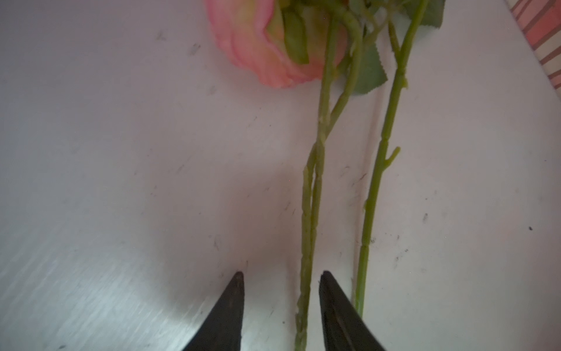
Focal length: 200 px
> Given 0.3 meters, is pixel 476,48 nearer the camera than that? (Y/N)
Y.
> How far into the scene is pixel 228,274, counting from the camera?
9.6 centimeters.
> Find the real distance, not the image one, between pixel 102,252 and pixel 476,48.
25.2 centimeters.
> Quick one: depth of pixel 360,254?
11.7 centimeters.
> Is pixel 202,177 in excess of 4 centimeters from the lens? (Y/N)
Y.
